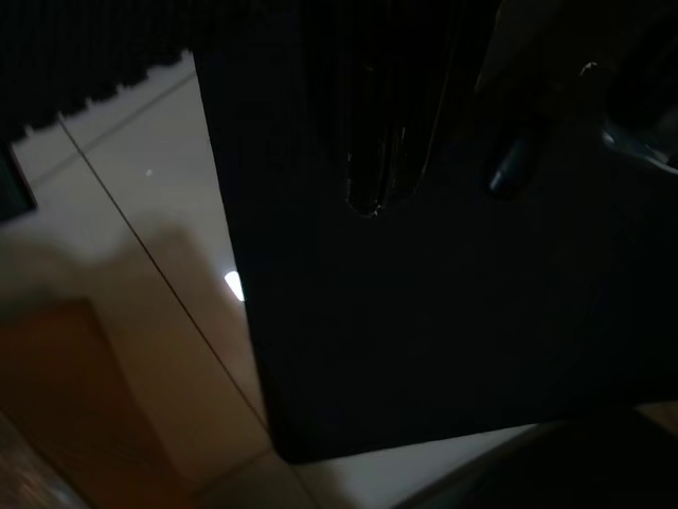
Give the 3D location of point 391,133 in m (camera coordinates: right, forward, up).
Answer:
(0.009, 0.078, 0.021)

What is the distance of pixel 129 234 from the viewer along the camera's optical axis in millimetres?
740

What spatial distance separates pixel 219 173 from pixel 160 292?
269 mm

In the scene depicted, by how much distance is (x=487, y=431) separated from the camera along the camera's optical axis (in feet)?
2.800

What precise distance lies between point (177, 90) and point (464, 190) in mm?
536

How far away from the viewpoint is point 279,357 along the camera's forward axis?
0.876 metres

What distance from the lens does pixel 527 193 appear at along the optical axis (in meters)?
0.821

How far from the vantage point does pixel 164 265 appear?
0.731 meters

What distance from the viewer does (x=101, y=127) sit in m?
0.729

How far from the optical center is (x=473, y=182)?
2.672ft

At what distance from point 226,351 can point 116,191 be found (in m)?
0.329

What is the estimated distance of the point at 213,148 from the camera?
2.857 feet

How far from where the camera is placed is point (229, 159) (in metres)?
0.872

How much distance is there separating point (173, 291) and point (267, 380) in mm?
278

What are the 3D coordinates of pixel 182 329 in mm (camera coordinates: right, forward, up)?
(-268, 742, -140)

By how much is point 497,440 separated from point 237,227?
67.5 centimetres

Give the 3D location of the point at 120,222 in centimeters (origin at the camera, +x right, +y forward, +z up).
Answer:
(-37.4, 74.0, 4.4)

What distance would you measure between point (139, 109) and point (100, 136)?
0.268 ft
